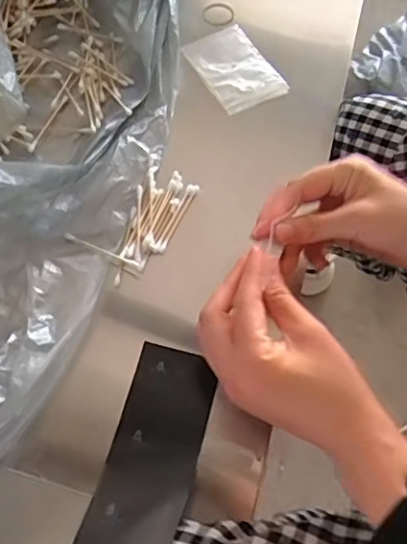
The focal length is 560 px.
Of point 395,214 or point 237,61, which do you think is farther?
point 237,61

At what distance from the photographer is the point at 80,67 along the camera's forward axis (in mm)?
538

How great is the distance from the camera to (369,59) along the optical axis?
1.192 m

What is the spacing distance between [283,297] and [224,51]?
33.0cm

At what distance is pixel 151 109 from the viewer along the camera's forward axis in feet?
1.706

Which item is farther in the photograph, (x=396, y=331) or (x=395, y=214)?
(x=396, y=331)

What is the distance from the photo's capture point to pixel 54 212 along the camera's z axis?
1.464 ft

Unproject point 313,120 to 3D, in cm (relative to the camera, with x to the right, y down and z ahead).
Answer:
(11.1, -15.3, 55.6)

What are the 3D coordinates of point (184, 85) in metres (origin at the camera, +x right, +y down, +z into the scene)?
(-0.018, -0.185, 0.540)

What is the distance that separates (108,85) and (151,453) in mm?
343

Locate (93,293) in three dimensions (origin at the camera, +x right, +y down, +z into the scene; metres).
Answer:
(-0.086, 0.016, 0.439)

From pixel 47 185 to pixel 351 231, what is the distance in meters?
0.243

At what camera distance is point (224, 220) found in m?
0.588

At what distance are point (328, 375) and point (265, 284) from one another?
0.068 m

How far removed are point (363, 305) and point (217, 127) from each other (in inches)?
21.55

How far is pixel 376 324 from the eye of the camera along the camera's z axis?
97.3 cm

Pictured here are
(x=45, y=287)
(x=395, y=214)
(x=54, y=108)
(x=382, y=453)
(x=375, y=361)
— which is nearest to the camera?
(x=382, y=453)

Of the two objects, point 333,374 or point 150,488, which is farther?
point 150,488

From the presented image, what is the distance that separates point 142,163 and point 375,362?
2.013 ft

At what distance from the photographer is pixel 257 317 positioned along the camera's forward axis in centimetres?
34.3

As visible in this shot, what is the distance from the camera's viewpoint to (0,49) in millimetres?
468

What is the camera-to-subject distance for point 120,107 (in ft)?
1.646

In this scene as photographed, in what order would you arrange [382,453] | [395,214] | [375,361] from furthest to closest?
[375,361], [395,214], [382,453]
